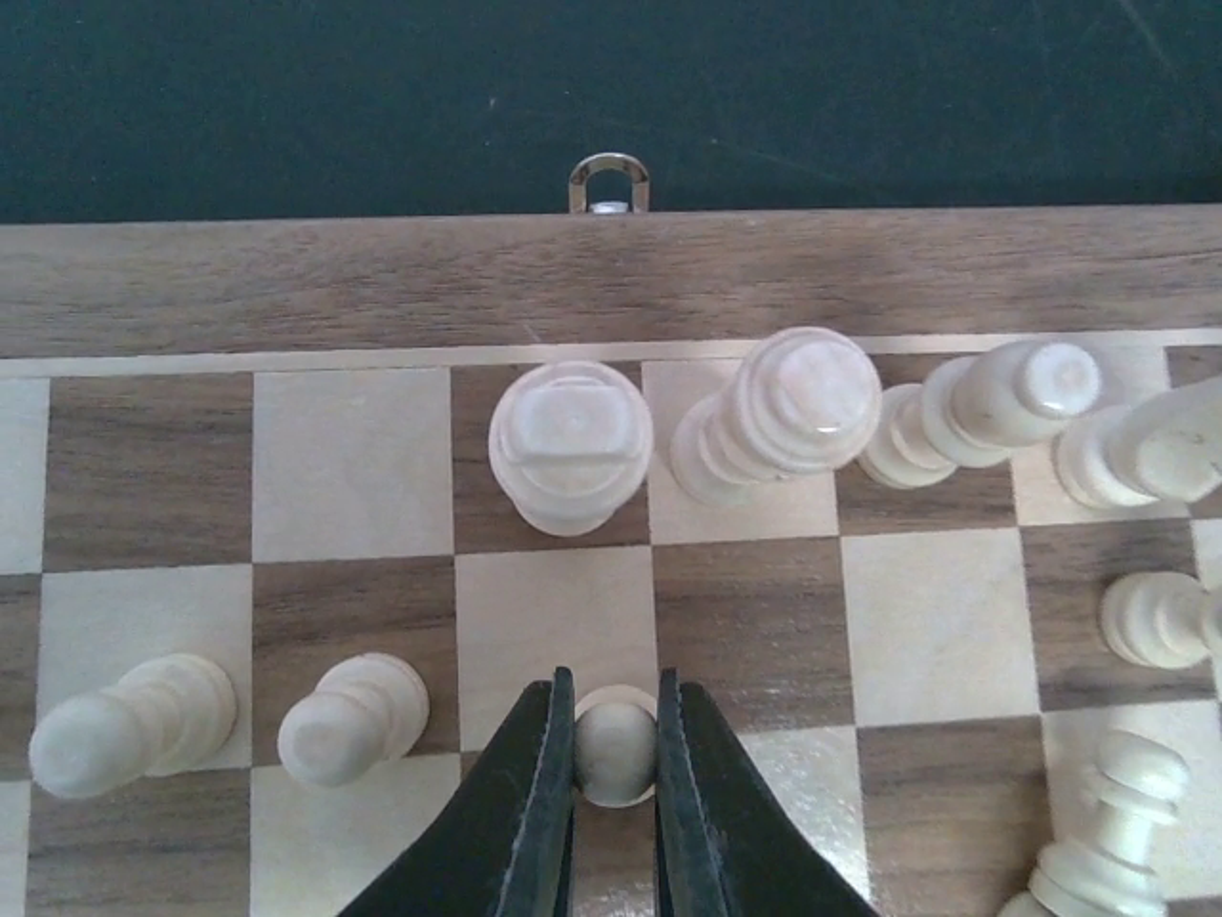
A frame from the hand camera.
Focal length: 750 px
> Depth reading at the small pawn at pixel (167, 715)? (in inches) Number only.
4
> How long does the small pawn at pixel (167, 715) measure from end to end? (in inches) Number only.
1
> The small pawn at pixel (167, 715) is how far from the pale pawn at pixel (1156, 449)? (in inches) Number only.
5
